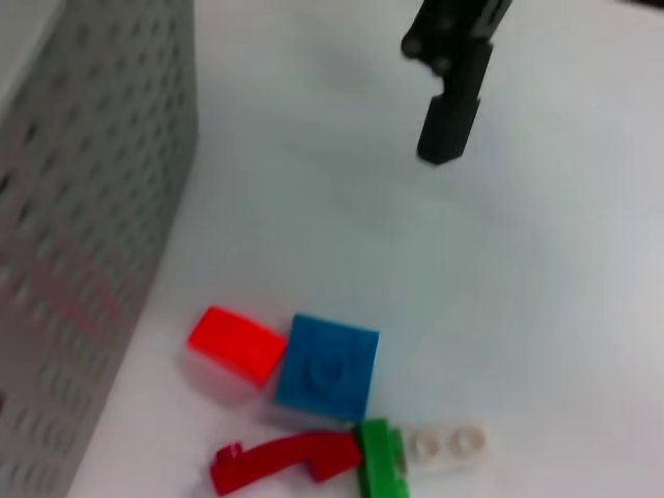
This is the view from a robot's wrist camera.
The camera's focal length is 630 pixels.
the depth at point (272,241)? 24.8 centimeters.
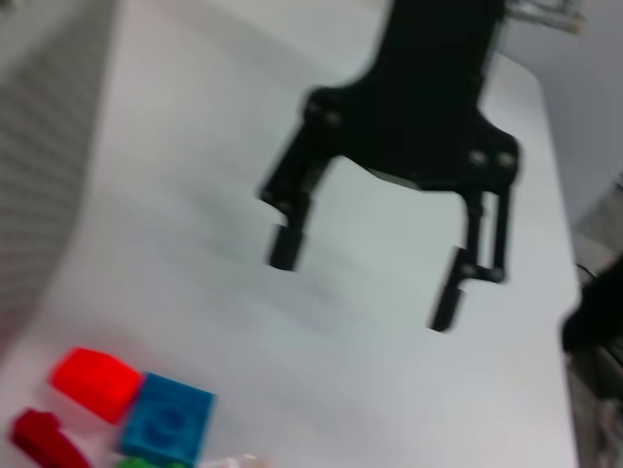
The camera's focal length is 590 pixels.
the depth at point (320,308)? 33.0 centimeters.
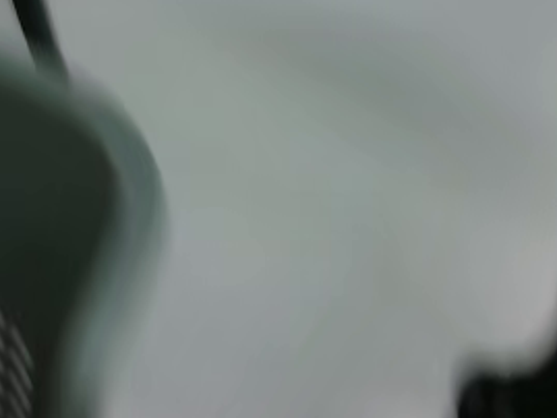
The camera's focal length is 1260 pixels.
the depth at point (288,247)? 52.1 centimeters.
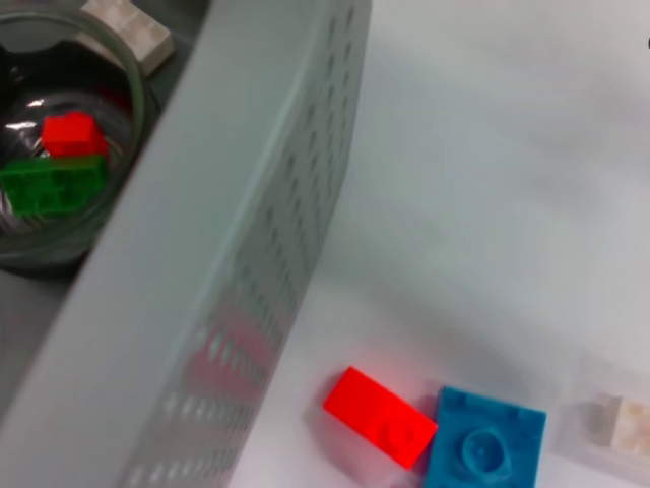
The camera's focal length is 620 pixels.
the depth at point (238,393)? 14.0 centimeters.
